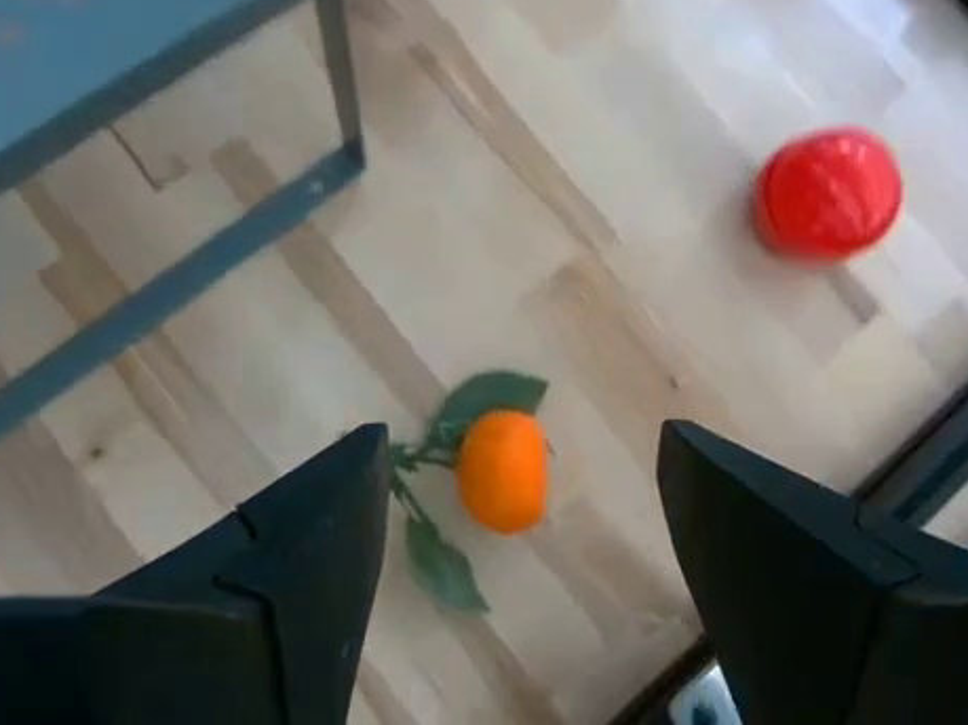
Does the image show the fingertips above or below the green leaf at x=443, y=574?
Above.
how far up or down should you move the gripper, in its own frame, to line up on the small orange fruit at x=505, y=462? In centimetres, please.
Down by 7 cm.
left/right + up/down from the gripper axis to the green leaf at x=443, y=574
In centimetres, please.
Left by 2 cm, then down by 12 cm.
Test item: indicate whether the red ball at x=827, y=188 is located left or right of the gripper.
Right.
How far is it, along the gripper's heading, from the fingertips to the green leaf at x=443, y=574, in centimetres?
Approximately 12 cm.
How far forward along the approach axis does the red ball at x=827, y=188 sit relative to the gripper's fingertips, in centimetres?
Approximately 18 cm.
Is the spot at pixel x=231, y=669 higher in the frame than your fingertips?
Nope.
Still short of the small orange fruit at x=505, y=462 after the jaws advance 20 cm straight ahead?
Nope.
